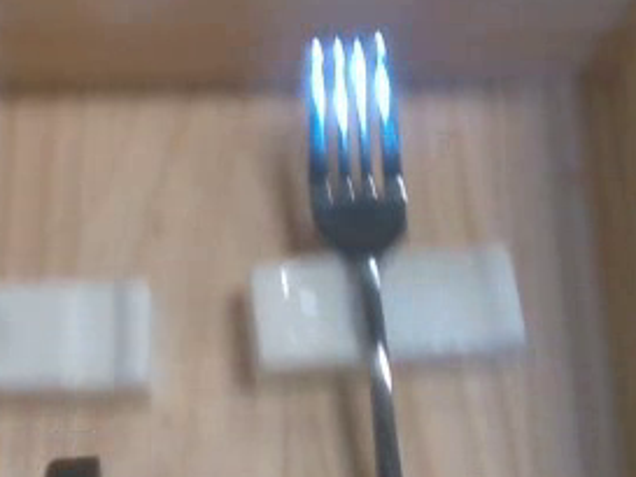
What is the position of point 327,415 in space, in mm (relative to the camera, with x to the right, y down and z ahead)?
(3, 49, 393)

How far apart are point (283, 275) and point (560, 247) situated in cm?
8.5

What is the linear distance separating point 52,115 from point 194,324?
0.271ft

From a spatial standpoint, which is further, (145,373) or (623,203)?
(623,203)

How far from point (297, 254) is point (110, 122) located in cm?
7.2

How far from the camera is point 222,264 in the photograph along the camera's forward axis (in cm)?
41.1

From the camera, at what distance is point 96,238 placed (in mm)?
412

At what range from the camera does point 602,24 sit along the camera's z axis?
419 millimetres

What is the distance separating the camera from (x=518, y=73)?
440 mm

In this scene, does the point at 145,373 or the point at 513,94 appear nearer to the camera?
the point at 145,373

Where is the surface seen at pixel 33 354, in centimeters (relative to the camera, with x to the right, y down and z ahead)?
(-7.7, 3.2, 37.7)

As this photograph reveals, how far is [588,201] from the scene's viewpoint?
0.43m

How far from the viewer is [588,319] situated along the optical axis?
0.41 m

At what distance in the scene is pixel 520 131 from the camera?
0.44 m

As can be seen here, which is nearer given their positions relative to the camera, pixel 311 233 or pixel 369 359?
pixel 369 359

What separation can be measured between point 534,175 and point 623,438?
0.08 meters

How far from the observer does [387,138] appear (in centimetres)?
40.4

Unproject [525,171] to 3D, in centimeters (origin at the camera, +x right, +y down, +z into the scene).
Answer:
(6.1, -2.0, 43.0)

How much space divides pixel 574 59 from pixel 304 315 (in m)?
0.12

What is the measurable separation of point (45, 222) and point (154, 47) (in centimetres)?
6.1

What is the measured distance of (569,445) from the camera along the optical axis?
1.296 feet
